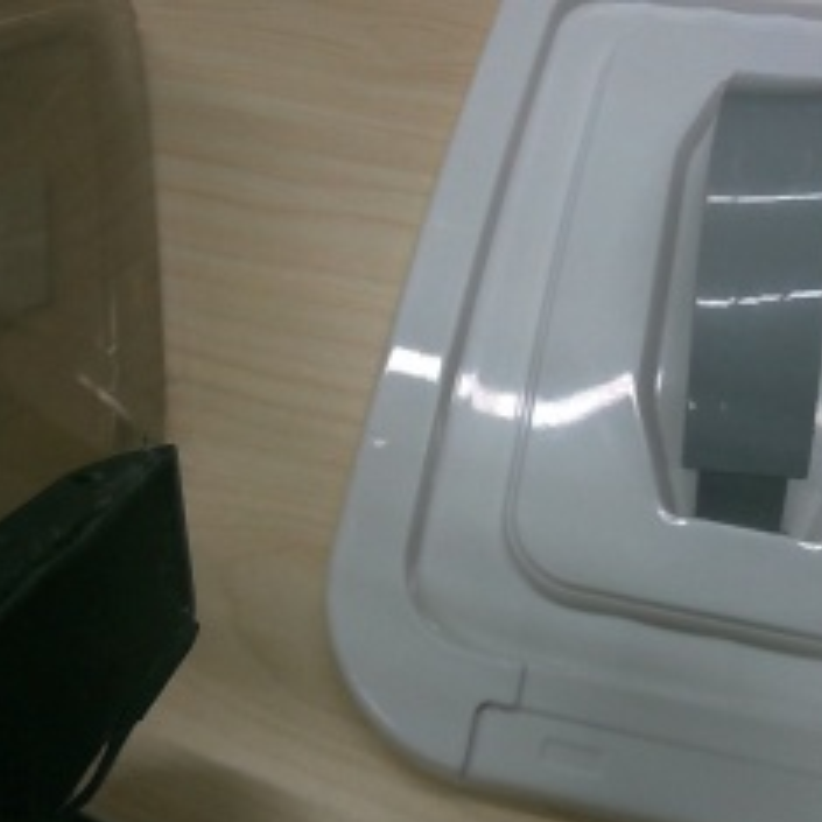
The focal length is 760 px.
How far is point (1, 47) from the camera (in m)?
0.250
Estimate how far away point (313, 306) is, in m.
0.201
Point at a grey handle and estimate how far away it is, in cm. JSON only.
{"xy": [771, 376], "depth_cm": 14.5}
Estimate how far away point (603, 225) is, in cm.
20.3
